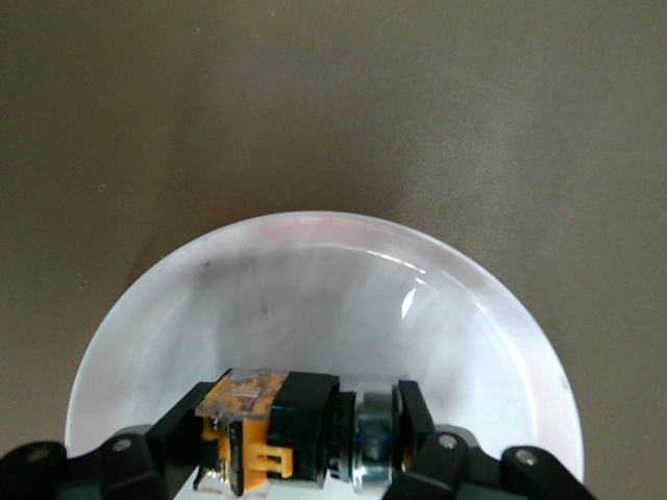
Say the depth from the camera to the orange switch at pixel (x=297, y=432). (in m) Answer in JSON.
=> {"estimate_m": 0.127}
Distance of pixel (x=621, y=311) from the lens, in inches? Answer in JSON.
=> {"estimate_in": 6.0}
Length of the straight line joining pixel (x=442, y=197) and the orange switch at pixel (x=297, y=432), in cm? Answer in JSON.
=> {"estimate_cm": 9.6}
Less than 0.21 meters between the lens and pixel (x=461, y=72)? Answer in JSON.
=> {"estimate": true}
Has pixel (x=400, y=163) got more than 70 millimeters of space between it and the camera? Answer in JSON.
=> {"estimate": true}
